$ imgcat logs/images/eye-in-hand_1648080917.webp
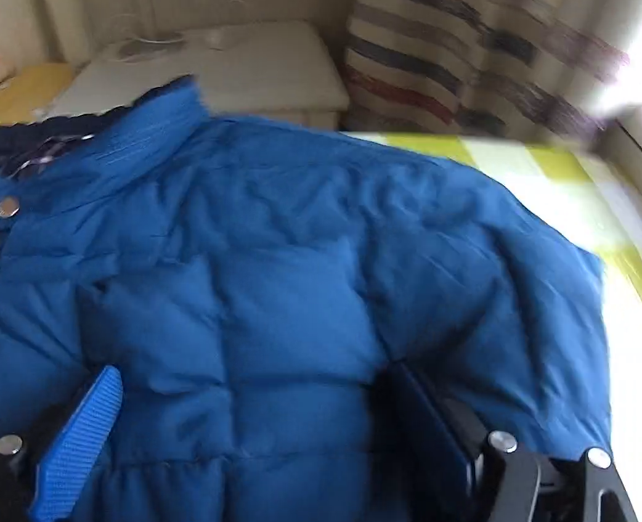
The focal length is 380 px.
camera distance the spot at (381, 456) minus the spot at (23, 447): 4.2 cm.
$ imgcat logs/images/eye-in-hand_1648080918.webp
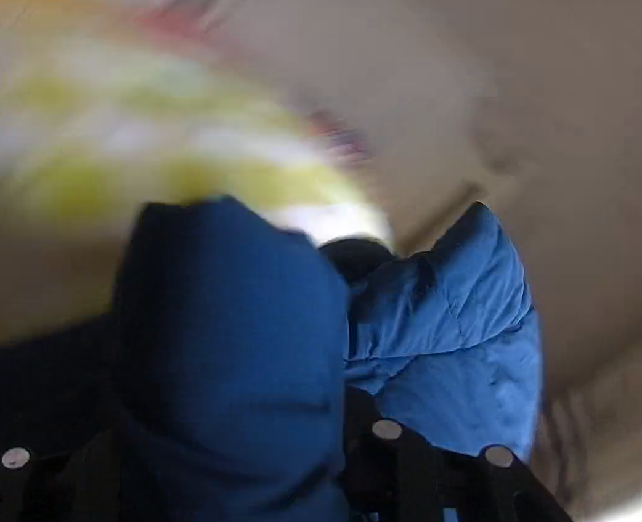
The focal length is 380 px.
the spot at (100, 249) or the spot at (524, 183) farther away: The spot at (524, 183).
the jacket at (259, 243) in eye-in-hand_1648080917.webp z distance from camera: 14.4 cm.
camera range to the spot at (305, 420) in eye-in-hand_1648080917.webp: 10.2 cm.
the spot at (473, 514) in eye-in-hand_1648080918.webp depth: 6.6 cm.
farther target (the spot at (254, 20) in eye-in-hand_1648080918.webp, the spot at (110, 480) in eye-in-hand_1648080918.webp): The spot at (254, 20) in eye-in-hand_1648080918.webp.
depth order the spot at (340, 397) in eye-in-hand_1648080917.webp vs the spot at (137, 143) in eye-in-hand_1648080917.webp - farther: The spot at (137, 143) in eye-in-hand_1648080917.webp.
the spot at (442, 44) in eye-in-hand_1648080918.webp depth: 120.1 cm.
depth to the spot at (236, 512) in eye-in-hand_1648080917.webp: 8.3 cm.
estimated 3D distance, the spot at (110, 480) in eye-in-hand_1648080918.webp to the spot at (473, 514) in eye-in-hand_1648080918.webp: 7.7 cm.
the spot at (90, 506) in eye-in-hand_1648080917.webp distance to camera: 7.7 cm.
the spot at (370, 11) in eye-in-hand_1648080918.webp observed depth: 127.8 cm.
